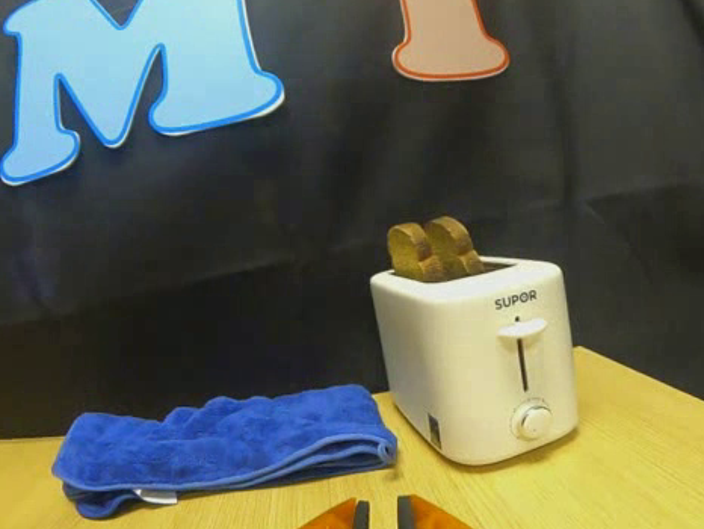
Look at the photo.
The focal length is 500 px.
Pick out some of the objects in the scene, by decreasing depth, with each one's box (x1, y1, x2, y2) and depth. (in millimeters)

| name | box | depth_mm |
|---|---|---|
| blue towel | [53, 385, 397, 518] | 426 |
| white toaster | [370, 257, 577, 466] | 333 |

